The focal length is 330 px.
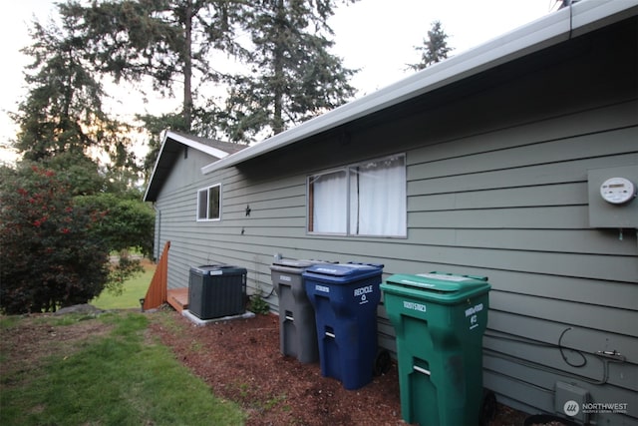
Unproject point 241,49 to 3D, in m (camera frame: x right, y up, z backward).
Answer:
(-3.85, 8.14, -16.23)

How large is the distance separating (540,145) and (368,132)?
6.37 feet

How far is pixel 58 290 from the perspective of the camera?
8102 millimetres

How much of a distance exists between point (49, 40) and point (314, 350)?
20756mm

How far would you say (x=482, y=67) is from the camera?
2.29 metres

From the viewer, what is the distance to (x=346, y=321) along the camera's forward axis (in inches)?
116

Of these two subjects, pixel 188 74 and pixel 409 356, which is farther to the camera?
pixel 188 74

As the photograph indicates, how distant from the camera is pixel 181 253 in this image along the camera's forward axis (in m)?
10.4

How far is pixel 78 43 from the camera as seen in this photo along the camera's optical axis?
51.5 feet

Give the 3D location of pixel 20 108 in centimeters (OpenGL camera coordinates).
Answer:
(-1577, 553, -1722)

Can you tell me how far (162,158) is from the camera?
11.1m

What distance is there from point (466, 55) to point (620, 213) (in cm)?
148

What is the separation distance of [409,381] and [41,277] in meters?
8.90

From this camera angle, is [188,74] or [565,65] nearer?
[565,65]

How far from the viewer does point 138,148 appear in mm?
19172

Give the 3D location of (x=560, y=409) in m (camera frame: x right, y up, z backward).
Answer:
(1.76, -1.43, -2.37)

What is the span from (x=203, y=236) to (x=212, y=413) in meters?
6.63

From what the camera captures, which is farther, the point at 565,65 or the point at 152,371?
the point at 152,371

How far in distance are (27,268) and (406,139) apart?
8.84 m

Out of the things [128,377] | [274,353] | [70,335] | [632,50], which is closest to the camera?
[632,50]

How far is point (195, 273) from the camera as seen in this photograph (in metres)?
5.46

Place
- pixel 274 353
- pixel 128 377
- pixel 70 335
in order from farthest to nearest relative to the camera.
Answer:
pixel 70 335 → pixel 274 353 → pixel 128 377

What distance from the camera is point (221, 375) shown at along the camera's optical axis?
11.1 feet
